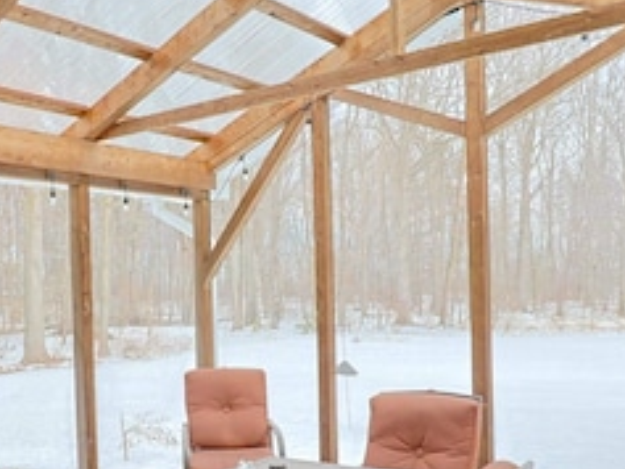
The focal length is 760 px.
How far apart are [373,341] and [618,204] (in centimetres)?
179

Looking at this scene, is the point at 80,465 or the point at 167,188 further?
the point at 167,188

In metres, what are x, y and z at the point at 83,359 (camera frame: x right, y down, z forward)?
(-1.62, 0.88, 5.10)

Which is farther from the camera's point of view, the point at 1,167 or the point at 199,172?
the point at 199,172

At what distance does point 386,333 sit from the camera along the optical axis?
18.1 feet

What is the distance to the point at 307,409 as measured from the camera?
19.1 ft

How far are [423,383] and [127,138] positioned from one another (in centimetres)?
269

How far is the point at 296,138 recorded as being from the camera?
587 cm

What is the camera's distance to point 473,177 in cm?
514

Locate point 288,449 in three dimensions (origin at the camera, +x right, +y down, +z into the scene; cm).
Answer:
(-20, 163, 566)

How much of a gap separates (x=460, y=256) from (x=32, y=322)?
2.88 m

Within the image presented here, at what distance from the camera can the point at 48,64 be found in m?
4.28

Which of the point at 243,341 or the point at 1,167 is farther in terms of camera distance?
the point at 243,341

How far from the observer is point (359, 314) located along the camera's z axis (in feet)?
18.4

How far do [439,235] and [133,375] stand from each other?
2.41 metres

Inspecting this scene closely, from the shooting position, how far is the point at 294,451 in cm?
570

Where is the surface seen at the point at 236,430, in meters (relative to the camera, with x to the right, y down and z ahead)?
(-0.49, 1.22, 4.61)

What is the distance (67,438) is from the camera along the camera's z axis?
16.5 ft

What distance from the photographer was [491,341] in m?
5.11

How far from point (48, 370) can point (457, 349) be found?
2.75 m

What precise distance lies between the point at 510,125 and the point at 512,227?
0.64 metres
